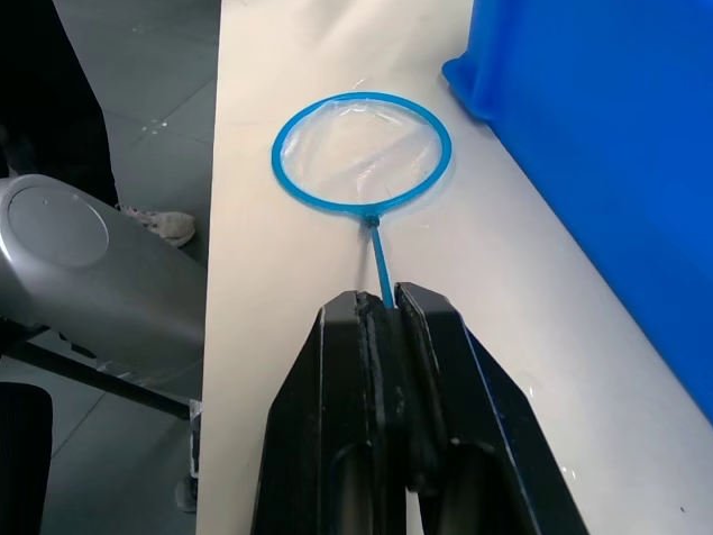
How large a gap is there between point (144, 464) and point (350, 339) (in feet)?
2.839

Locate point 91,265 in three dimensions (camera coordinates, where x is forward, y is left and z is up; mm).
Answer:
(287, 175, 1)

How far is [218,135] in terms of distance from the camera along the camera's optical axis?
198 millimetres

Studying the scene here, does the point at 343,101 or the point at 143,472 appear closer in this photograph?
the point at 343,101

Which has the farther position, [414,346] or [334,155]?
[334,155]

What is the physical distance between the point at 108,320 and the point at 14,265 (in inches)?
2.64

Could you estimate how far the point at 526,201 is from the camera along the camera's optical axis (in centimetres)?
17.1

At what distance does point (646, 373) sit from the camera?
0.429 ft

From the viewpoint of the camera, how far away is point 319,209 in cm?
17.0

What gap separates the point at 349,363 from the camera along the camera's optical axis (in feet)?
0.212

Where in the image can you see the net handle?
(382, 265)

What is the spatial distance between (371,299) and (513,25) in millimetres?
129

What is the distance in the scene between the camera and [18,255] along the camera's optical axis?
0.254 m

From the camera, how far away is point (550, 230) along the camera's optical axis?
0.163 meters

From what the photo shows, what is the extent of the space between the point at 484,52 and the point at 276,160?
91 mm

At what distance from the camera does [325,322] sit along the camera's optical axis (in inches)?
2.87

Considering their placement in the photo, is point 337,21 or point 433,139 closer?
point 433,139

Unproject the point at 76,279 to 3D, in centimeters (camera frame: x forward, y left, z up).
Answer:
(27.8, 17.9, -0.8)
